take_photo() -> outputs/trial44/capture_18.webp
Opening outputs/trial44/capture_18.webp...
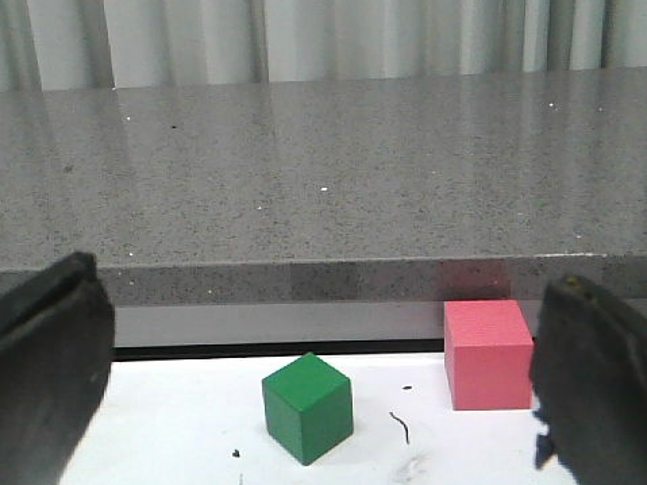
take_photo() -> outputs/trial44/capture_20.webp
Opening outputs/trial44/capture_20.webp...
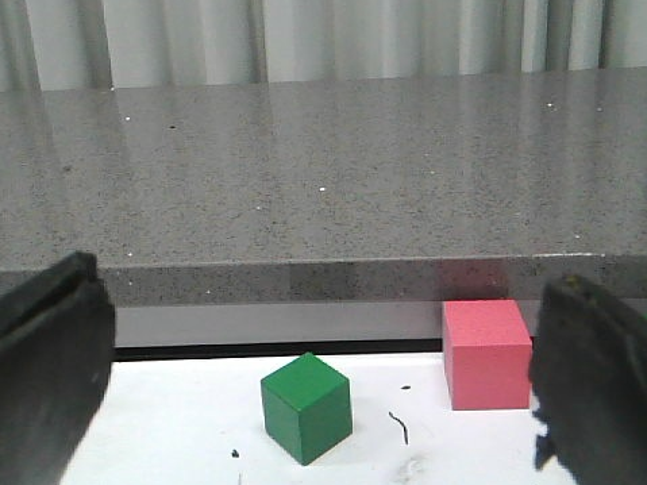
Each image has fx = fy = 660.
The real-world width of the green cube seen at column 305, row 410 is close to 0.075 metres.
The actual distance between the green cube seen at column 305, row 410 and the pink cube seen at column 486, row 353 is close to 0.142 metres.
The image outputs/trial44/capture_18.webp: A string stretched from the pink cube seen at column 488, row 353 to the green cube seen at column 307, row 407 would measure 0.142 metres.
